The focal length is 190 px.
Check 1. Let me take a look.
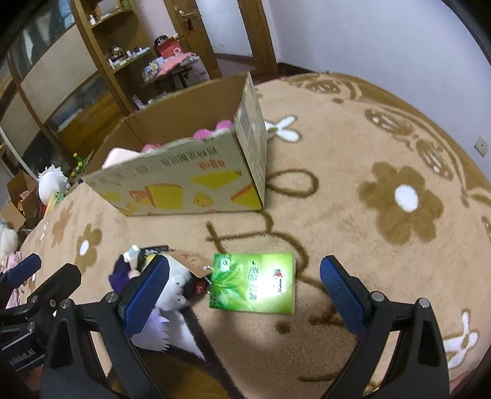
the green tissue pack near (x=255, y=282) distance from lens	6 in
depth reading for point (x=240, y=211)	9 in
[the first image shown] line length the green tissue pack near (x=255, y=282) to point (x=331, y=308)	3 in
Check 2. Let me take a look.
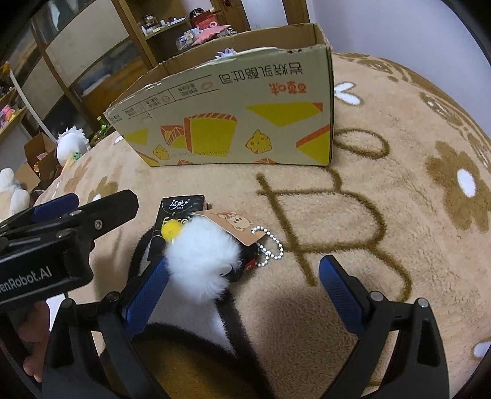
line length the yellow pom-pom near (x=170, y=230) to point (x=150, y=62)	53 in
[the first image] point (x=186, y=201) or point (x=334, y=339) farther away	point (x=186, y=201)
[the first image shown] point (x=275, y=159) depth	10 in
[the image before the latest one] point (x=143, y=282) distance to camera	3 in
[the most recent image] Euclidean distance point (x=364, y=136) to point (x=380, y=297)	7 in
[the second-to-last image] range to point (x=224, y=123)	10 in
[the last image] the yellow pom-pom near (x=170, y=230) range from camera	5 in
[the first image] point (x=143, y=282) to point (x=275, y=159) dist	9 in
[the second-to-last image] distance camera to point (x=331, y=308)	6 in
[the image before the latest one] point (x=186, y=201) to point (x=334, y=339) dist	8 in
